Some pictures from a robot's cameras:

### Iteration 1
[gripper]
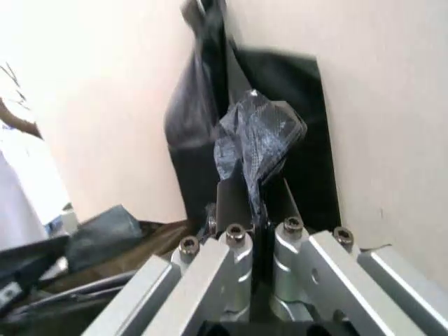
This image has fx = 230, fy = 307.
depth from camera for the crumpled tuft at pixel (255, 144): about 111 millimetres
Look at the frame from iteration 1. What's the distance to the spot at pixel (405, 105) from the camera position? about 293 millimetres

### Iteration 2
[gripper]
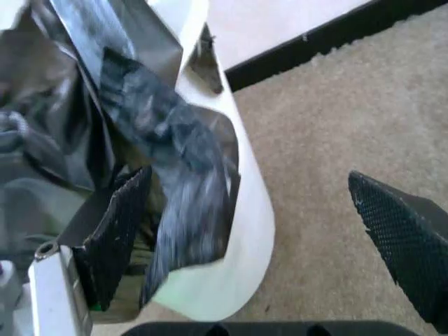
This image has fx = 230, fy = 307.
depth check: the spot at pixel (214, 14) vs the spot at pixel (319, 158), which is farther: the spot at pixel (214, 14)
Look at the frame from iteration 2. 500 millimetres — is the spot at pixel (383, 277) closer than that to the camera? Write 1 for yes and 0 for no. 1
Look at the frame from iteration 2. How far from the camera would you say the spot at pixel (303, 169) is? about 390 millimetres
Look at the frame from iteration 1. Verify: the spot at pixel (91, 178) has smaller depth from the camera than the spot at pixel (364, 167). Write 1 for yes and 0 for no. 0
